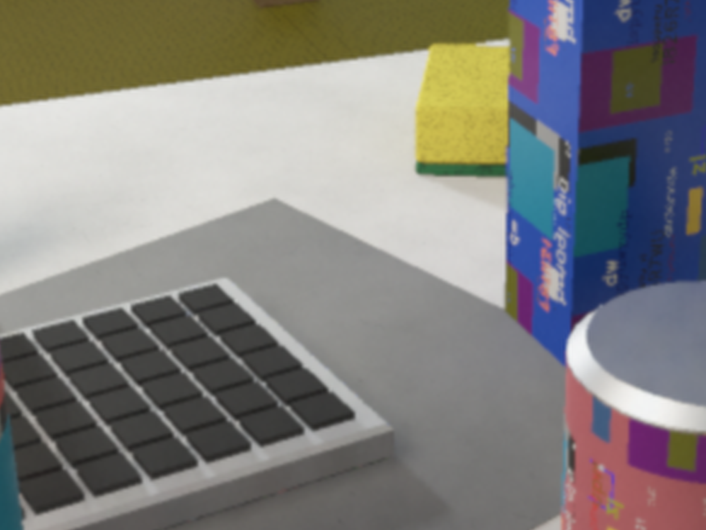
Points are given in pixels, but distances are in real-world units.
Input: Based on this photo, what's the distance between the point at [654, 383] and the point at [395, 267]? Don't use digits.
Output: twelve inches
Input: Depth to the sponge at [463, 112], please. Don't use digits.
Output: thirty-one inches
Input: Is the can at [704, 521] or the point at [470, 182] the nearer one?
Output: the can at [704, 521]
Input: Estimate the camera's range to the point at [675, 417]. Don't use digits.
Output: sixteen inches
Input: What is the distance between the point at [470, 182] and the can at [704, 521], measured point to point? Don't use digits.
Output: sixteen inches
